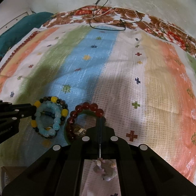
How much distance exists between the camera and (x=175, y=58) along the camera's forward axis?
0.25m

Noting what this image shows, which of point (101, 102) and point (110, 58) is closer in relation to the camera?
point (101, 102)

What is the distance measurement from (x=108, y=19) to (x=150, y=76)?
0.48m

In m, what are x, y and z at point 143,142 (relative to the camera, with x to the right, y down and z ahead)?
(0.076, 0.075, 0.130)

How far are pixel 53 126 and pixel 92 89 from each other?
0.10 metres

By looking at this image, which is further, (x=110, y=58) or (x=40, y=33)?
(x=40, y=33)

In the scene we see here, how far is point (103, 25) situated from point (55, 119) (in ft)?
1.59

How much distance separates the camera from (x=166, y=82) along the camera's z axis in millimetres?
189

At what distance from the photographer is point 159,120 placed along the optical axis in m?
0.14

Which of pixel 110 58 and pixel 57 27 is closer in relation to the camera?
pixel 110 58

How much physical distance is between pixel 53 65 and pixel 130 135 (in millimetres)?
252

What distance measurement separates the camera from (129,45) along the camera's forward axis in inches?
10.45

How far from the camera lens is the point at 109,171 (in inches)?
4.26

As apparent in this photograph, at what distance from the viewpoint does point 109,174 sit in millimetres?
105

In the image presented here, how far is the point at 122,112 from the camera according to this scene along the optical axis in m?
0.16

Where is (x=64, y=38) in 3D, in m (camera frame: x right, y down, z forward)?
(-0.140, -0.241, 0.306)

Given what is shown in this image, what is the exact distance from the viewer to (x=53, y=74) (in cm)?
21.3

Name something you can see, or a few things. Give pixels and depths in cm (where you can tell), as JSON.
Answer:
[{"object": "pale blue bead bracelet", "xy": [55, 118]}, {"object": "striped cloth", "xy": [154, 90], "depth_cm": 17.7}, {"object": "pale stone bracelet", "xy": [106, 170]}, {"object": "floral bedsheet", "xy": [169, 33]}, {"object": "teal cloth", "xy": [18, 33]}, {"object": "black cord", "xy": [109, 25]}]
